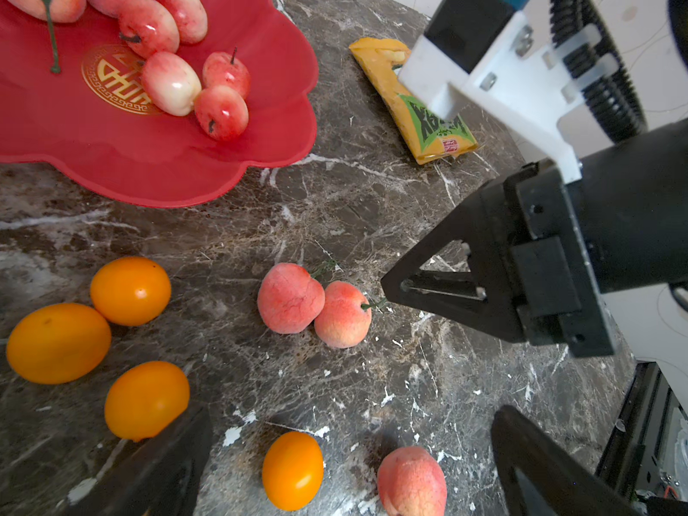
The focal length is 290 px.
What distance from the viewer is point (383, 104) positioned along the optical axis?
37.3 centimetres

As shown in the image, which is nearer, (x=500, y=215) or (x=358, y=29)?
(x=500, y=215)

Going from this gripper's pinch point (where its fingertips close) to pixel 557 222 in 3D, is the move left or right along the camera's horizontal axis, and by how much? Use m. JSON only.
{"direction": "right", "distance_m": 0.071}

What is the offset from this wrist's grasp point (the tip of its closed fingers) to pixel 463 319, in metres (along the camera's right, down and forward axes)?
(0.060, -0.020, 0.055)

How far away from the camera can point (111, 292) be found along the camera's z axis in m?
0.14

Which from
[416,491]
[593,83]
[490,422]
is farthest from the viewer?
[490,422]

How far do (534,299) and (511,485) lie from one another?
0.06 meters

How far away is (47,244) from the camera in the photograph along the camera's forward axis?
0.517ft

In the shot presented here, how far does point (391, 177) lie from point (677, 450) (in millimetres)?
574

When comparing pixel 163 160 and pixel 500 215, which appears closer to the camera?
pixel 500 215

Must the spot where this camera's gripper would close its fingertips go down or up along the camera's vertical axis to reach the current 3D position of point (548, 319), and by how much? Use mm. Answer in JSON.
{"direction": "up", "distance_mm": 27}

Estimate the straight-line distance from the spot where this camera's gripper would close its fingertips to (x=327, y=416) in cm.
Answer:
11.4

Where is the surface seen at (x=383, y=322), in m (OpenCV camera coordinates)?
(0.034, 0.052, 0.247)

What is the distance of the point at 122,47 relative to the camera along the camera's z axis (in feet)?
0.71

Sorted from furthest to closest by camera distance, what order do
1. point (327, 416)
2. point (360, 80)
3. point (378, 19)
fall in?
1. point (378, 19)
2. point (360, 80)
3. point (327, 416)

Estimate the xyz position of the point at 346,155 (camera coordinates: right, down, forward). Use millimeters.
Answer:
(3, -100, 303)

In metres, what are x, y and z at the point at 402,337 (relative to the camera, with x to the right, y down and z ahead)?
(0.051, 0.065, 0.251)

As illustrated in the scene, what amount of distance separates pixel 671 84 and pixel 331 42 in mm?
527

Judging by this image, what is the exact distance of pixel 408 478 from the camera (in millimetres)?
171

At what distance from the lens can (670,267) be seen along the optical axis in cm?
10.0

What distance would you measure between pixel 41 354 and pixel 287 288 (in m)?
0.11

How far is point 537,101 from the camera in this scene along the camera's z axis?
107 mm

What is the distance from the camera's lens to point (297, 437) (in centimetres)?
16.2

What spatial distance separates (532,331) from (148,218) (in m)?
0.22

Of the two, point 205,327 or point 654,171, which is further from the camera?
point 205,327

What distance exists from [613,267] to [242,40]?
0.982ft

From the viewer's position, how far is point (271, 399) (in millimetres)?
183
